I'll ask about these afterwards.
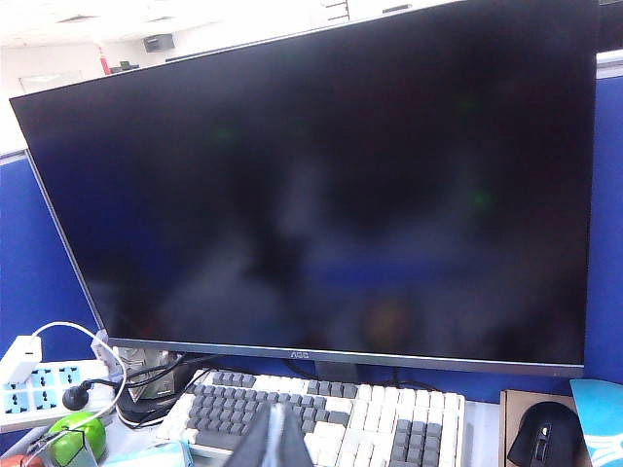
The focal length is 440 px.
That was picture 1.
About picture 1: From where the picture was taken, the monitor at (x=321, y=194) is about 18 inches away.
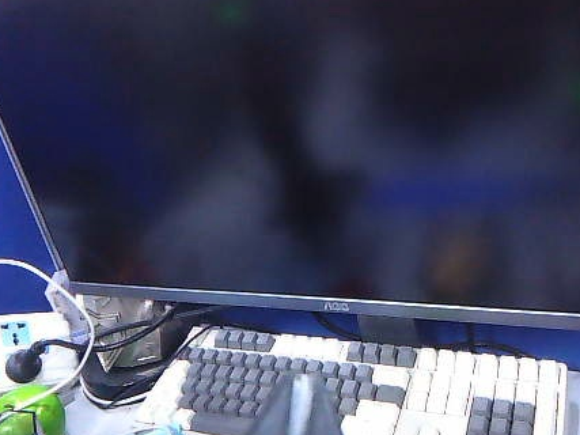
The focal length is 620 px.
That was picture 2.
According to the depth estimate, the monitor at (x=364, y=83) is 18 inches from the camera.
